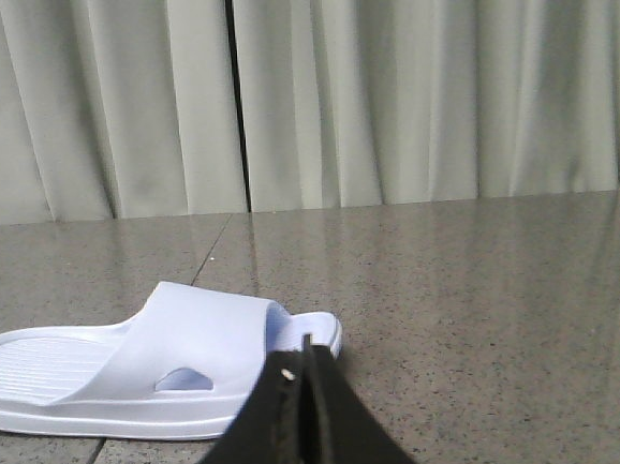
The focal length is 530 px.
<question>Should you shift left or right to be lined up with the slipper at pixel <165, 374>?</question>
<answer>My answer: left.</answer>
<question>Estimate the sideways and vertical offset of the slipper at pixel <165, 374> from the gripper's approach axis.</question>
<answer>It's 7.1 cm left and 9.5 cm down in the gripper's frame.</answer>
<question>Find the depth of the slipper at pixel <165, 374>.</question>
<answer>28.5 cm, roughly.</answer>
